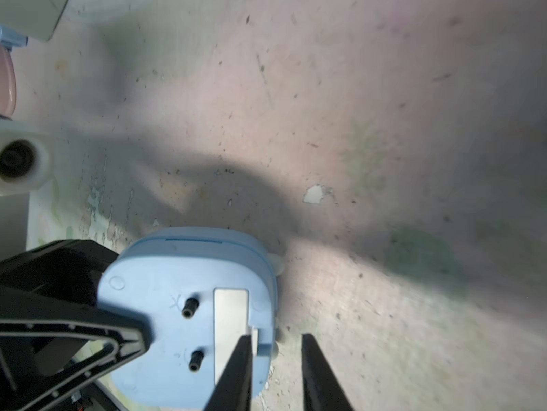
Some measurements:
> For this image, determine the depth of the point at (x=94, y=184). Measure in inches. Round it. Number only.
9
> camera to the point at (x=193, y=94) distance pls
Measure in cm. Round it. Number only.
16
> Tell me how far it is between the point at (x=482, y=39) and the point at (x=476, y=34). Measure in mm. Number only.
3
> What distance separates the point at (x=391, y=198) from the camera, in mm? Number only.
112
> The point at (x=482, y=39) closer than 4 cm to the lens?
no
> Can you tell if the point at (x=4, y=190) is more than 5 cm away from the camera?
yes
